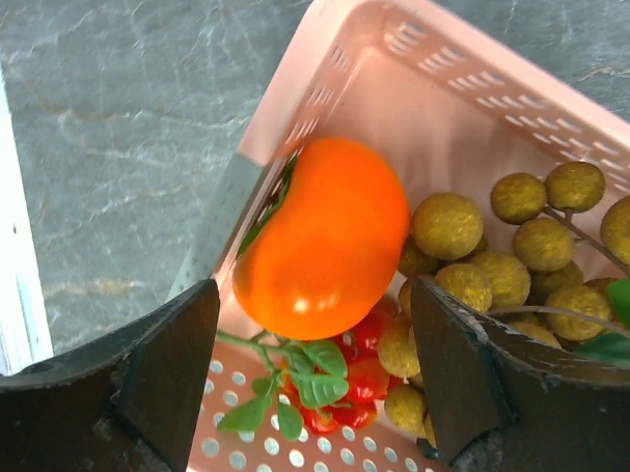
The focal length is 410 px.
Is the spot at pixel (554,28) more remote from the camera than the orange fruit at pixel (323,237)?
A. Yes
B. No
Answer: A.
how far is the orange fruit at pixel (323,237) from the spot at pixel (431,293) in real life
A. 0.046 metres
B. 0.076 metres
Answer: A.
How distant is the spot at pixel (16,48) from the spot at pixel (242,168)?
A. 0.166 metres
B. 0.347 metres
Answer: A.
